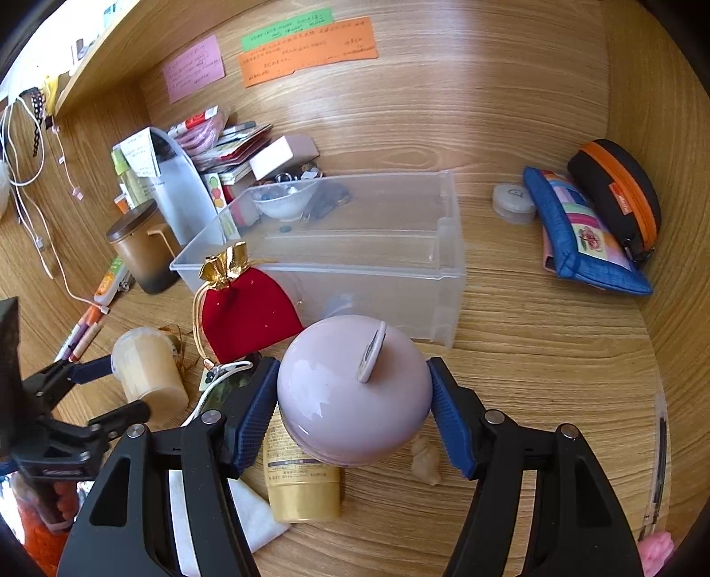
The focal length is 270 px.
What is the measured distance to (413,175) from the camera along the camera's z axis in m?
0.26

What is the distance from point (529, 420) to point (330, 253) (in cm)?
26.0

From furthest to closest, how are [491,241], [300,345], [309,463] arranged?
1. [491,241]
2. [309,463]
3. [300,345]

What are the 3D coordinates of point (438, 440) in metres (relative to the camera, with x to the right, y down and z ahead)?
(0.057, 0.094, 0.154)

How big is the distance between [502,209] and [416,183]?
13.0 cm

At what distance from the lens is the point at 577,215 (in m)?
0.19

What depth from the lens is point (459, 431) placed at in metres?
0.07

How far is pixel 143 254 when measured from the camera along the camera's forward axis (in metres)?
0.28

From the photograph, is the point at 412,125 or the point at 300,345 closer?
the point at 300,345

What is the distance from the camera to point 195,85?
31.2 cm

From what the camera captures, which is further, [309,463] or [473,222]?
[473,222]

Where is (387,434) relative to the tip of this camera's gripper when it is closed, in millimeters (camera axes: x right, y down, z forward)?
(11, 10, -46)

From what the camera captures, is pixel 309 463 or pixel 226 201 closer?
pixel 309 463

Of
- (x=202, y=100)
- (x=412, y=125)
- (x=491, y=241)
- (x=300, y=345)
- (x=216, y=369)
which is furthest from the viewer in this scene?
(x=202, y=100)

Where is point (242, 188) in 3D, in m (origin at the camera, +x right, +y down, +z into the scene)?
(-0.157, -0.155, 0.355)

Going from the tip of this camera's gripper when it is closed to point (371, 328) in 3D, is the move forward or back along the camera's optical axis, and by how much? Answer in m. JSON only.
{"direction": "back", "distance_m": 0.024}

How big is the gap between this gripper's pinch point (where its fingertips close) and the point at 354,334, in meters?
0.04

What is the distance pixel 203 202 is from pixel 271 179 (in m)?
0.11

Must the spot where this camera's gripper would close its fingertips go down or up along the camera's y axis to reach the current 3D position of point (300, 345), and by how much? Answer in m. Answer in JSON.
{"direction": "up", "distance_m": 0.018}

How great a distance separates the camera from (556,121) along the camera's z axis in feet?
0.74

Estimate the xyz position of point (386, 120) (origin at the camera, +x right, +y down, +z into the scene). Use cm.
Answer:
(4.8, -23.6, 31.6)

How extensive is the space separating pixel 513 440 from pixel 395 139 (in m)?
0.37

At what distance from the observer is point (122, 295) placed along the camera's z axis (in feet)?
1.16

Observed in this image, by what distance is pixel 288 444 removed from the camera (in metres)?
0.14

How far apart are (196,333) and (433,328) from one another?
7.38 inches

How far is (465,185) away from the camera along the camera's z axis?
1.136 ft

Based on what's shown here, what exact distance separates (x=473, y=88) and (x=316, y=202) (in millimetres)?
254
